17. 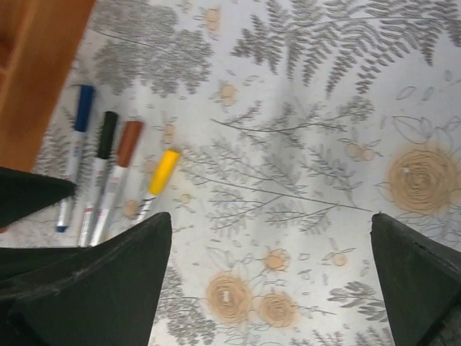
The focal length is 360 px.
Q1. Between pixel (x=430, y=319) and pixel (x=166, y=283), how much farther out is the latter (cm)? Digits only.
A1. 22.4

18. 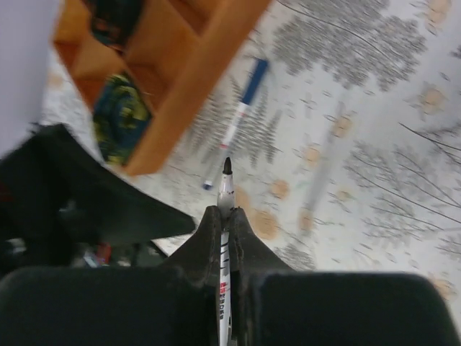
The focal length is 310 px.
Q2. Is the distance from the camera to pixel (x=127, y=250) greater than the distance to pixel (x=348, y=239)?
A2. yes

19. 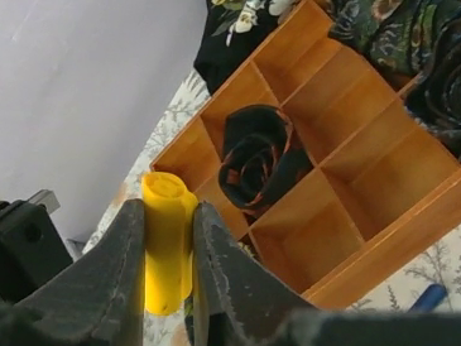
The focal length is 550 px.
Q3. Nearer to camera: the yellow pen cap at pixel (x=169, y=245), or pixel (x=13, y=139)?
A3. yellow pen cap at pixel (x=169, y=245)

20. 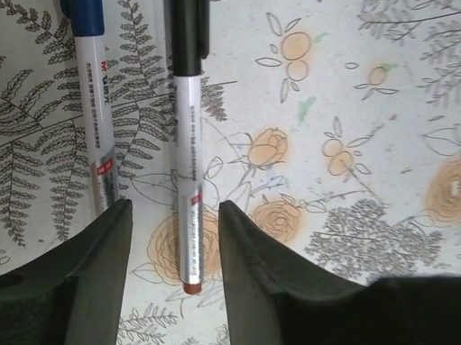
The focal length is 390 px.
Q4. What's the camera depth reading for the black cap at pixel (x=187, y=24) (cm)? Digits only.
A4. 13.1

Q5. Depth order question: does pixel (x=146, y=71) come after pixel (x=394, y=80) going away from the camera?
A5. no

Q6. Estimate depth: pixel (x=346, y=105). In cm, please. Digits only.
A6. 17.7

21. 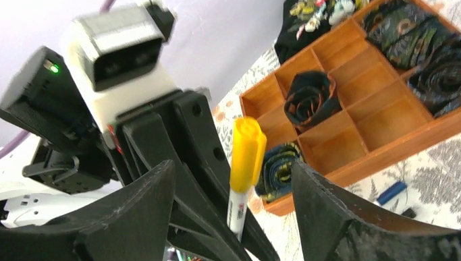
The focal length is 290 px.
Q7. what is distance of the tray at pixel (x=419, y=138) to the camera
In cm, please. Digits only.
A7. 35.7

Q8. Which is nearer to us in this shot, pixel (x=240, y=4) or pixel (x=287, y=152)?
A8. pixel (x=287, y=152)

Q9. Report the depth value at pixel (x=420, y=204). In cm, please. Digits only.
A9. 35.6

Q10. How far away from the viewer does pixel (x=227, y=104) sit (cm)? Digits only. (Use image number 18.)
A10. 31.7

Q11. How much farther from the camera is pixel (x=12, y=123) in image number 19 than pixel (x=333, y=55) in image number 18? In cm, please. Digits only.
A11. 43.9

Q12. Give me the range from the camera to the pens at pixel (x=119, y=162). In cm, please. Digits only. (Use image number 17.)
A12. 32.1

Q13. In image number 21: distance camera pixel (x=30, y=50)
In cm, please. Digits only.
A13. 56.4

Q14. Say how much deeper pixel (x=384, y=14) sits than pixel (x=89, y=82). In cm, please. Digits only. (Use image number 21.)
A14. 33.3

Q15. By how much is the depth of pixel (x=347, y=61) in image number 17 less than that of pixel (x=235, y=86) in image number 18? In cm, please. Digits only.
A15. 7.7

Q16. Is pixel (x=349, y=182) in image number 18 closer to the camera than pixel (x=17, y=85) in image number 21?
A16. no

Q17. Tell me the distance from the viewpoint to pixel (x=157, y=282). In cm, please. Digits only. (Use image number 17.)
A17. 13.5

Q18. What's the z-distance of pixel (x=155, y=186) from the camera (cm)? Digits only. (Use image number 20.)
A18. 16.2

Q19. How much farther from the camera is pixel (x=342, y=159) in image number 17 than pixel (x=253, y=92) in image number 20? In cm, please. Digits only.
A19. 7.7

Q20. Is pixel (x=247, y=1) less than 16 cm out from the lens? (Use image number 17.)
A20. no

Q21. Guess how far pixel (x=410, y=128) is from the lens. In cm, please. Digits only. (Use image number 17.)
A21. 21.6

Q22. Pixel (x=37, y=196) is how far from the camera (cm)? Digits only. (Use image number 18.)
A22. 18.9

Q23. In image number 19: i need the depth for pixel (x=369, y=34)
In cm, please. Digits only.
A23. 43.9

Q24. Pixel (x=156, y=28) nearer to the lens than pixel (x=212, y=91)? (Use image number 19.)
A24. no

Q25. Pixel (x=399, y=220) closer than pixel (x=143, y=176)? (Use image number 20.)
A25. no

